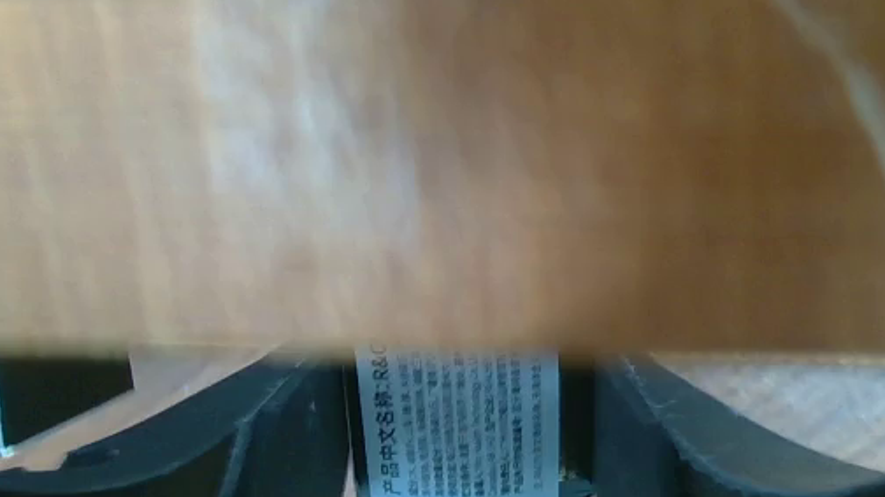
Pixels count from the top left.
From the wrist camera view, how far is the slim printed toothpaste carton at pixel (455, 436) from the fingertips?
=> 0.031 m
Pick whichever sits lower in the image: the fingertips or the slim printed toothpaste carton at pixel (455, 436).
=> the slim printed toothpaste carton at pixel (455, 436)
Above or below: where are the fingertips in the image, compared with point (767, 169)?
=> below
